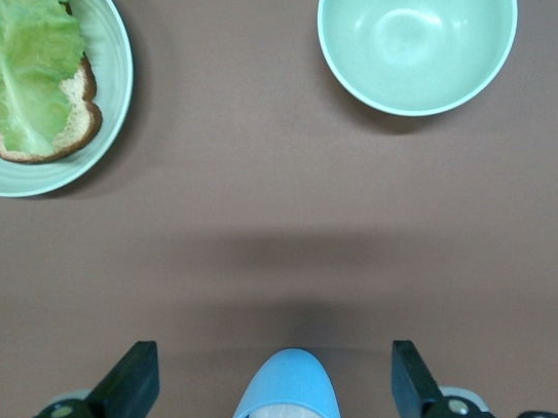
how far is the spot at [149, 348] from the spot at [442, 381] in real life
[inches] 11.0 inches
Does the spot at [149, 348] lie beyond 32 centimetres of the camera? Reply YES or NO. NO
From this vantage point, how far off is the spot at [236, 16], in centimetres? 32.3 centimetres
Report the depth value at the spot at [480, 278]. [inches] 12.7 inches
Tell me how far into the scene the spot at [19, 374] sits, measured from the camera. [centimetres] 36.6 centimetres
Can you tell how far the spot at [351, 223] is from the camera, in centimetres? 32.9 centimetres
